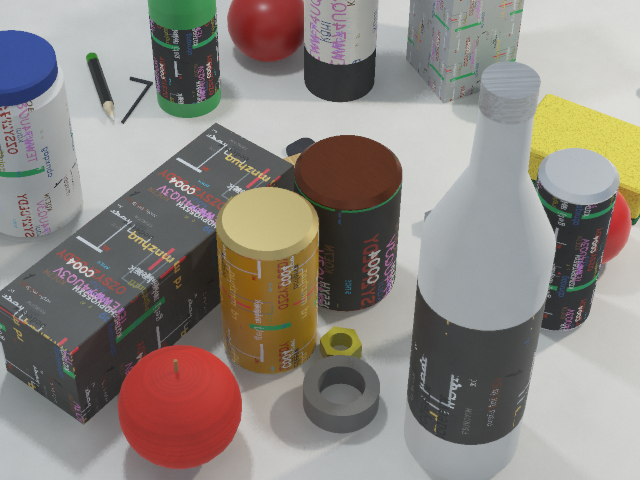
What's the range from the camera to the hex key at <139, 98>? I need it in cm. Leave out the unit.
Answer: 114.0
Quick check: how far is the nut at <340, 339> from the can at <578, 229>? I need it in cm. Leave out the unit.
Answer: 18.4
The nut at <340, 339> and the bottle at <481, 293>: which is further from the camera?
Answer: nut
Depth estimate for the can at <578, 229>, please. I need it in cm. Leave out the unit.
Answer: 89.2
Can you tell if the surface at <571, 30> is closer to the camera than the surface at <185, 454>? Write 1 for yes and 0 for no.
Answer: 0
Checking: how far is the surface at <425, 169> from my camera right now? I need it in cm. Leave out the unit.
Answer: 108.7
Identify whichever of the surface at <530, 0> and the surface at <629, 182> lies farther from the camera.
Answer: surface at <530, 0>
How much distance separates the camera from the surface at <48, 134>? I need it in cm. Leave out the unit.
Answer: 96.5
